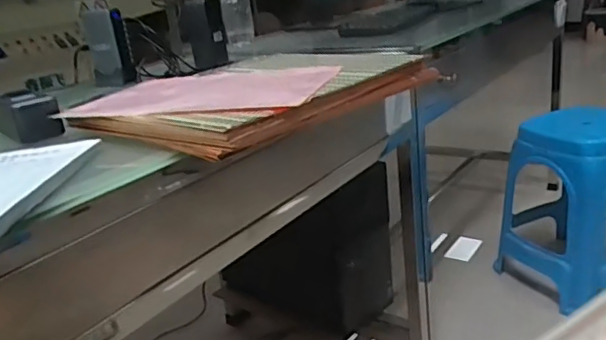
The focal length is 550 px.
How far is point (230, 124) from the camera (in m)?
0.68
